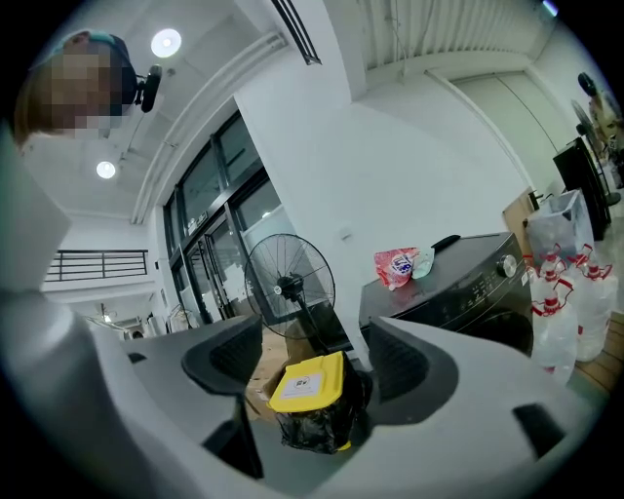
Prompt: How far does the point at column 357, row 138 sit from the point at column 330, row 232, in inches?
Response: 37in.

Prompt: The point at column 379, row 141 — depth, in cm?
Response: 110cm.

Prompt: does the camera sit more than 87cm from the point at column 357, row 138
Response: Yes.

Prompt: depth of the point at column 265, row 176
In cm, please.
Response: 191cm.

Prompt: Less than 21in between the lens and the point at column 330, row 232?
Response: No.

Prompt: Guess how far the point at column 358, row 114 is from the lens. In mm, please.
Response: 1155mm.

